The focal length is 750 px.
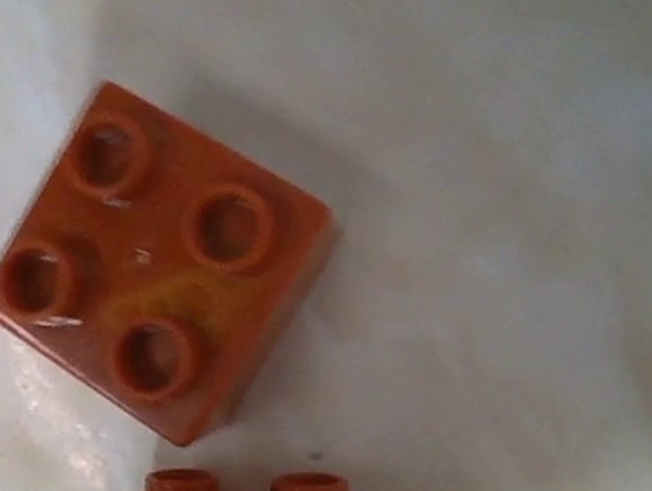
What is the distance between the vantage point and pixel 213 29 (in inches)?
4.15

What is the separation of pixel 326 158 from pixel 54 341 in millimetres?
43

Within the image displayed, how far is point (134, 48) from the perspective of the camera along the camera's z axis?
10.6cm

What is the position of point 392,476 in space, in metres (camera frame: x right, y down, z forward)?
(0.008, 0.030, 0.096)

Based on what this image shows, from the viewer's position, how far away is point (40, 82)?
0.351ft

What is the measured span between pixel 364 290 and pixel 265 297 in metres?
0.02

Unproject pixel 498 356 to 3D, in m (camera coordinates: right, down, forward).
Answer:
(0.021, 0.014, 0.097)

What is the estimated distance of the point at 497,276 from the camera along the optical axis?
9.8 centimetres

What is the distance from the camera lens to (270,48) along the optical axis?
4.10 inches

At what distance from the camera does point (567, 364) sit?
0.10 m

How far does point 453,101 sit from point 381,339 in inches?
1.26

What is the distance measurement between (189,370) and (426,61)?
0.172 feet

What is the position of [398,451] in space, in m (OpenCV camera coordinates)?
(0.009, 0.027, 0.096)

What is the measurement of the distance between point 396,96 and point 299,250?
31mm

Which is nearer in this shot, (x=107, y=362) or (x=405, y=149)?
(x=107, y=362)

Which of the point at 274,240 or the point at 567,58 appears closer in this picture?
the point at 274,240

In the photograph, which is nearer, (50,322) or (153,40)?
(50,322)

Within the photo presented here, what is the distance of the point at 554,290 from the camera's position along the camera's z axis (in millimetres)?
97

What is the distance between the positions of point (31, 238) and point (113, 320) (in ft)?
0.04

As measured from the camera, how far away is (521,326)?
0.10 m

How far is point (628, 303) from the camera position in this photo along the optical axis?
9.6cm
